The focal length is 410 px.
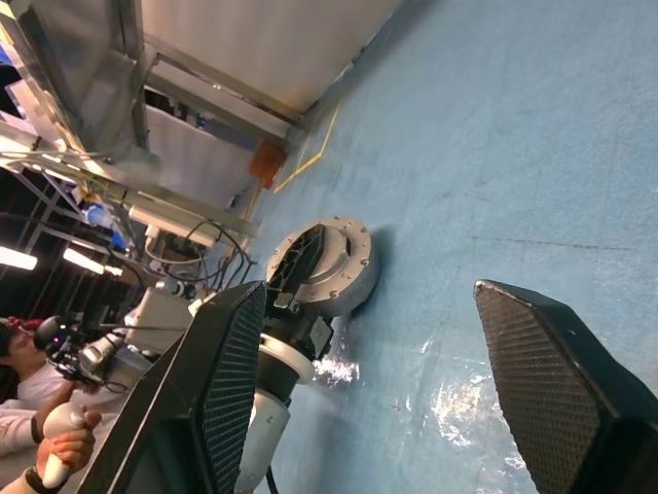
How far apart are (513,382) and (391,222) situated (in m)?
0.274

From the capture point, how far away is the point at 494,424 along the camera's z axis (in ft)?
0.609

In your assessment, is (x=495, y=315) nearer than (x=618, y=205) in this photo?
Yes

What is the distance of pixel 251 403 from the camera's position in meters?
0.088

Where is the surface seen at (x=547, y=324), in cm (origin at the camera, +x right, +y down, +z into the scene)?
(4.1, 1.4, 7.4)

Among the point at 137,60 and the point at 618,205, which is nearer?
the point at 618,205

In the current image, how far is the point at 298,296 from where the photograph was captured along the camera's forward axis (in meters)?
0.315

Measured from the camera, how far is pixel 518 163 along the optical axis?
0.242 meters

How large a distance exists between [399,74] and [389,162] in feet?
0.491

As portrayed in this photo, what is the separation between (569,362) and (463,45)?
0.371 m

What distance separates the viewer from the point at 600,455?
60 millimetres

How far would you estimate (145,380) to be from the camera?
0.066 m

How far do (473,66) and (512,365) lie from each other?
12.50 inches

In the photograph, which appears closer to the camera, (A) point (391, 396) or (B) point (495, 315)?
(B) point (495, 315)

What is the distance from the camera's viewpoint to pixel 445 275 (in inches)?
10.24

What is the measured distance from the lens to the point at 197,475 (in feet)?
0.208

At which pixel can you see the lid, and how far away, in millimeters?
[331,240], 328 millimeters

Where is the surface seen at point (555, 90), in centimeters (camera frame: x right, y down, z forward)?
(13.7, -9.4, 23.7)
